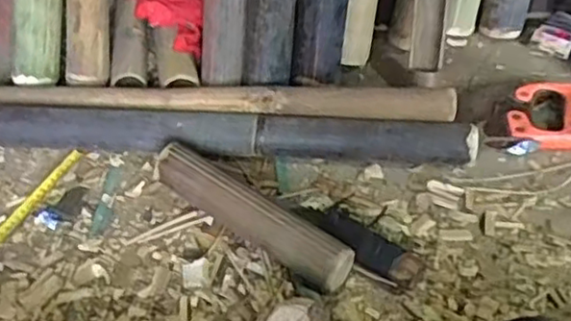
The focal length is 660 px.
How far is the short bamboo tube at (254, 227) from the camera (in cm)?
78.3
